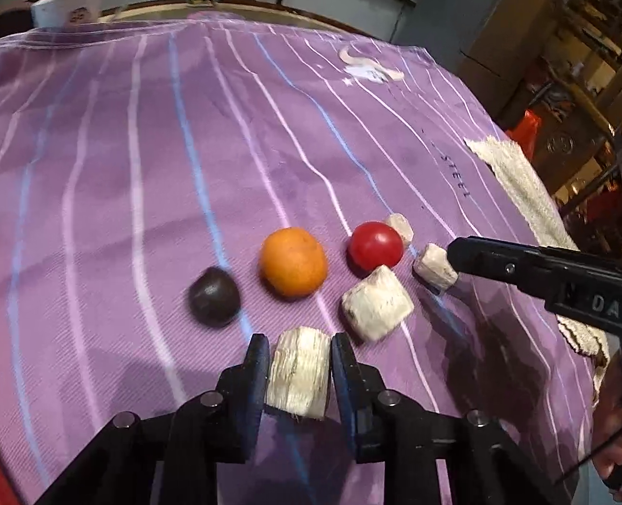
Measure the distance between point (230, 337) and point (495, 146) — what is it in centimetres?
42.0

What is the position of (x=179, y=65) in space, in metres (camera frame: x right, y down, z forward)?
(-0.135, -0.198, 0.239)

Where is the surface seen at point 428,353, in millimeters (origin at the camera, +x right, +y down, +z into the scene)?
(73, 61, 163)

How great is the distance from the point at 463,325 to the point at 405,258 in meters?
0.064

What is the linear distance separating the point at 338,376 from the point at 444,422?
41mm

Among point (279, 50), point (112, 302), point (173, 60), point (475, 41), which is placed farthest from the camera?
point (475, 41)

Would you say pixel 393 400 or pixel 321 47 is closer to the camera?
pixel 393 400

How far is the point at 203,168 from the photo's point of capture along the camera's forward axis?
0.597ft

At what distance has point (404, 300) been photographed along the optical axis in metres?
0.144

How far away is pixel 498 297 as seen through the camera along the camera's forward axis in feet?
0.683

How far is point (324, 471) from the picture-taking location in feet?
0.369

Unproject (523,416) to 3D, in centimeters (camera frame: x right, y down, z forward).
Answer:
(16.8, 12.5, 15.8)

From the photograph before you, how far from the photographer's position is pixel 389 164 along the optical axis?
24.7 cm

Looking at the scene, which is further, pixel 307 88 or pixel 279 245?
pixel 307 88

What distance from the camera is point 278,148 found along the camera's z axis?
21.1 cm

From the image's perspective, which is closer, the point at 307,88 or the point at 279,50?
the point at 307,88

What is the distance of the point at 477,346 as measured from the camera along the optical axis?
0.177m

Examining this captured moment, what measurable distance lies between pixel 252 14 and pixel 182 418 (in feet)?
2.043

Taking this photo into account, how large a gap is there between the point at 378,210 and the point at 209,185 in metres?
0.119

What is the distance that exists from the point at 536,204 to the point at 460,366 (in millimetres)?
290

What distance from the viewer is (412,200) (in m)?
0.230

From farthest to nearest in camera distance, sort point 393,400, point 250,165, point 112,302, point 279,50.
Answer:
point 279,50, point 250,165, point 112,302, point 393,400

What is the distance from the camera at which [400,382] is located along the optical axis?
0.148 metres
